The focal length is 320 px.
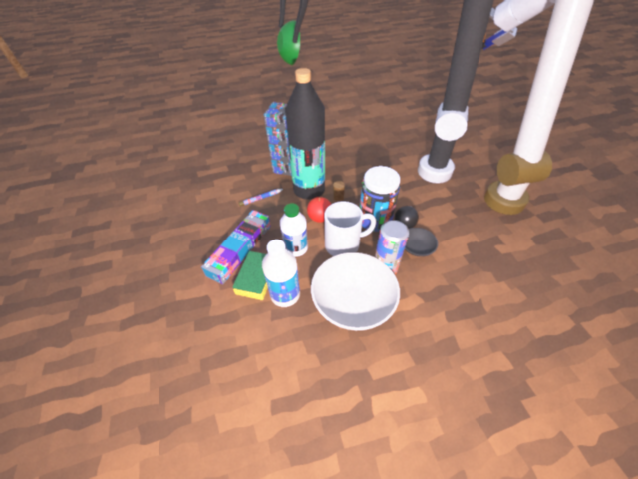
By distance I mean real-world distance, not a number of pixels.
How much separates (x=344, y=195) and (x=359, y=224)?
219mm

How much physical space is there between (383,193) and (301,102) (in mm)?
255

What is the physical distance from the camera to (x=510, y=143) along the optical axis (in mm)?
1008

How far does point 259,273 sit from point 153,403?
292 mm

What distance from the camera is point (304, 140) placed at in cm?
72.4

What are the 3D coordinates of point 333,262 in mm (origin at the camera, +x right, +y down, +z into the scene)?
(30, 49, 674)

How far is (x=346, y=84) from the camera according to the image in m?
1.27

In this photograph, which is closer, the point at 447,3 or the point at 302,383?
the point at 302,383

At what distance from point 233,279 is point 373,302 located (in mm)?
304

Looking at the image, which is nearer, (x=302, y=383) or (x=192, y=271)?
(x=302, y=383)

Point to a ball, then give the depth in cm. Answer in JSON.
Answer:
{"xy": [407, 216], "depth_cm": 75.0}

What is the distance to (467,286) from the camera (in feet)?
2.25

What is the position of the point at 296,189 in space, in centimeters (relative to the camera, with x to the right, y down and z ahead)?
(-5.9, -13.3, 85.5)

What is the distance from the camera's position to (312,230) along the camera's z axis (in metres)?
0.80

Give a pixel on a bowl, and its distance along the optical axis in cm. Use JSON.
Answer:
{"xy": [421, 242], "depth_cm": 75.8}

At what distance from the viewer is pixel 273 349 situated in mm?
608

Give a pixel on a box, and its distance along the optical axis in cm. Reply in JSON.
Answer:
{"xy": [236, 246], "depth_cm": 71.8}

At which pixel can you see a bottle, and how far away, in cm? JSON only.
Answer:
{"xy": [294, 231], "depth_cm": 67.6}

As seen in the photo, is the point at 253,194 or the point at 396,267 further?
the point at 253,194

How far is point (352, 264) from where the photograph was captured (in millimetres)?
687

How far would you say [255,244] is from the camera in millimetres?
769
